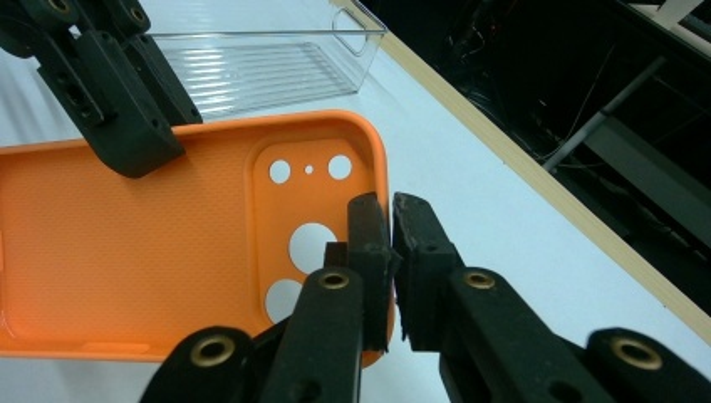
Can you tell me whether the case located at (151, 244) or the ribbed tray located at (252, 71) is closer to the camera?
case
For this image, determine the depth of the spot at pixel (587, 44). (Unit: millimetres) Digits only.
1505
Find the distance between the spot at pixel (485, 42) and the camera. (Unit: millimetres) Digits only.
1878
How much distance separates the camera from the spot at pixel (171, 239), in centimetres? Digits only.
11.7
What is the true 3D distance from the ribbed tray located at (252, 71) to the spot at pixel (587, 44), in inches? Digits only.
65.3
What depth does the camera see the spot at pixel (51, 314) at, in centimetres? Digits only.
12.9
